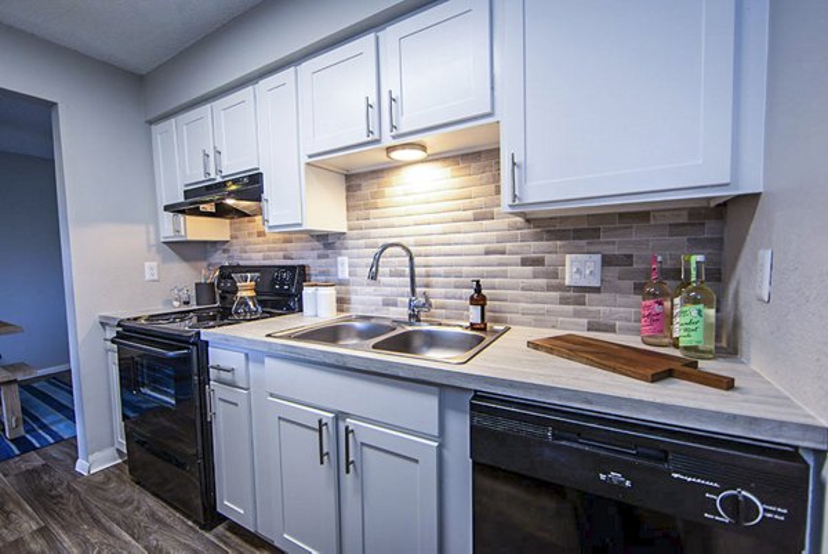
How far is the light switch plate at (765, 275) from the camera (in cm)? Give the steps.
Endpoints: (765, 248), (765, 303)
Actual span ≈ 13.0 cm
Apparent span = 303 - 248 = 55 px
Focal length ≈ 350 px
Distance = focal length · actual span / apparent span = 350 · 13.0 / 55 = 82.7 cm
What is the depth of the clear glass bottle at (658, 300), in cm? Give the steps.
Endpoints: (655, 254), (656, 346)
Actual span ≈ 29.7 cm
Apparent span = √((656 - 655)² + (346 - 254)²) = 92 px
Distance = focal length · actual span / apparent span = 350 · 29.7 / 92 = 113.0 cm
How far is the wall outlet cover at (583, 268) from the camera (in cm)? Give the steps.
Endpoints: (564, 270), (601, 270)
Actual span ≈ 14.0 cm
Apparent span = 601 - 564 = 37 px
Distance = focal length · actual span / apparent span = 350 · 14.0 / 37 = 132.4 cm
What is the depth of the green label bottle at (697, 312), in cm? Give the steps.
Endpoints: (699, 254), (696, 359)
Actual span ≈ 29.4 cm
Apparent span = √((699 - 696)² + (359 - 254)²) = 105 px
Distance = focal length · actual span / apparent span = 350 · 29.4 / 105 = 98.0 cm
